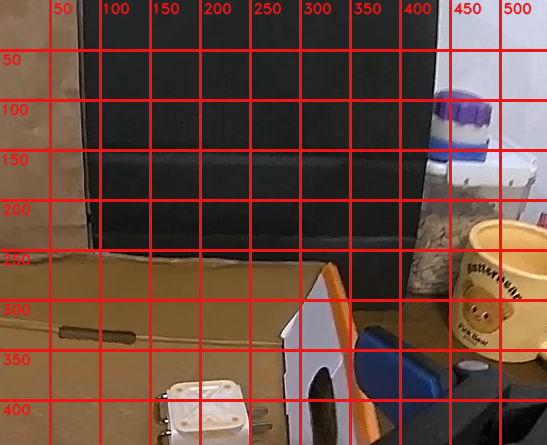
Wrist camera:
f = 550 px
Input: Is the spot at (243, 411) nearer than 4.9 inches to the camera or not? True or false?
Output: False.
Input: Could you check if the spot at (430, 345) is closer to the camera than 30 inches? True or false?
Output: True.
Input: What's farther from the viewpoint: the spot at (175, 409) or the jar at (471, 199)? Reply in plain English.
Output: For the spot at (175, 409) versus the jar at (471, 199), the deeper object is the jar at (471, 199).
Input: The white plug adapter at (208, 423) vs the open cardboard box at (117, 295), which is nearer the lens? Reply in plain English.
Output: Of the white plug adapter at (208, 423) and the open cardboard box at (117, 295), the lower depth value goes to the white plug adapter.
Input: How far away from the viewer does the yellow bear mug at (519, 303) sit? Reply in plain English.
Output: The yellow bear mug at (519, 303) lies at roughly 14.4 inches from the camera.
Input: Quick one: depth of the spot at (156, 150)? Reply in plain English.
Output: The depth of the spot at (156, 150) is 15.1 inches.
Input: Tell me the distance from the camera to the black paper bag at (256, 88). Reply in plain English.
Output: The distance from the camera to the black paper bag at (256, 88) is 14.7 inches.
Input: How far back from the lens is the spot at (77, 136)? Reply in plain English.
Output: From the lens, the spot at (77, 136) is about 16.5 inches away.
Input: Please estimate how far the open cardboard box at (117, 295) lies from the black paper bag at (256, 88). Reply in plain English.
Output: The open cardboard box at (117, 295) and the black paper bag at (256, 88) sit about 6.9 inches from each other.
